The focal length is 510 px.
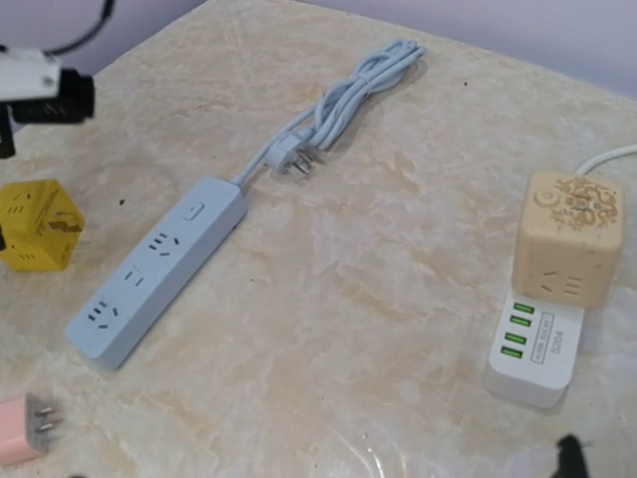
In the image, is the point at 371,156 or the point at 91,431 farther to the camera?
the point at 371,156

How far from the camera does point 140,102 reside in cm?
56.1

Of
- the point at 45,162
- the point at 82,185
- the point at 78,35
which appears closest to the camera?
the point at 82,185

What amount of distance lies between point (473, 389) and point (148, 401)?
213 millimetres

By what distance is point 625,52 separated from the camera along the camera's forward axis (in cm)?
43.1

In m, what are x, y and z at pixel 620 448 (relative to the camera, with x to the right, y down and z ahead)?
(0.180, 0.123, 0.258)

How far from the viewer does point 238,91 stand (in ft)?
1.765

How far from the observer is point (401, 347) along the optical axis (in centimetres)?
32.5

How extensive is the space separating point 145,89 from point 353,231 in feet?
1.125

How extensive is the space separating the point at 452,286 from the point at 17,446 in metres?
0.315

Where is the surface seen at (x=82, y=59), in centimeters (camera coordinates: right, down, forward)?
(-32.1, -25.0, 64.7)

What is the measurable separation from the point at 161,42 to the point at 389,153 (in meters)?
0.395

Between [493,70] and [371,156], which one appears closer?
[371,156]

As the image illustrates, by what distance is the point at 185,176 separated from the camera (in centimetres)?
46.3

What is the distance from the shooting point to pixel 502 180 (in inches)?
15.71

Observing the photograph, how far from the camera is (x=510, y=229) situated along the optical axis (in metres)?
0.368

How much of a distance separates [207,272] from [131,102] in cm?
28.7

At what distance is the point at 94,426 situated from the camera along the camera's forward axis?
12.64 inches

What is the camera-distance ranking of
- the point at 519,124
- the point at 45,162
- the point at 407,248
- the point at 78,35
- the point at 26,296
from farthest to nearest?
the point at 78,35 → the point at 45,162 → the point at 519,124 → the point at 26,296 → the point at 407,248

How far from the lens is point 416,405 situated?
29.9 centimetres

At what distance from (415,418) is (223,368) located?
131 millimetres

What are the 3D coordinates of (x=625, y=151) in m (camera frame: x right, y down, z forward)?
(0.269, -0.075, 0.393)

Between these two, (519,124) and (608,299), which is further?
(519,124)
